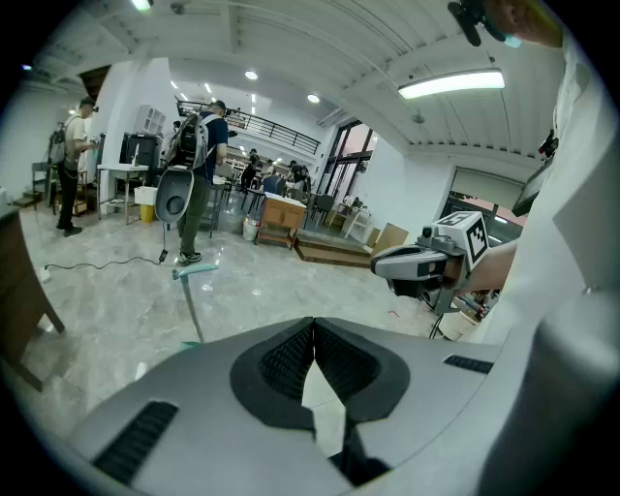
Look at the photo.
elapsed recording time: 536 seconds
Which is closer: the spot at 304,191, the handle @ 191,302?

The handle @ 191,302

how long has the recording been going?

536 seconds

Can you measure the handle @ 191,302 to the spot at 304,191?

2.79 m

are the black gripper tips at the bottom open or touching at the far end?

they're touching at the far end.

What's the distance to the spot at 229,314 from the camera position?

0.94 m

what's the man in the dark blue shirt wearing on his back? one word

backpack

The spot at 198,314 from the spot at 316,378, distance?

0.90 m

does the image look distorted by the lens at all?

yes, it has a strong fisheye look with dark, rounded corners.

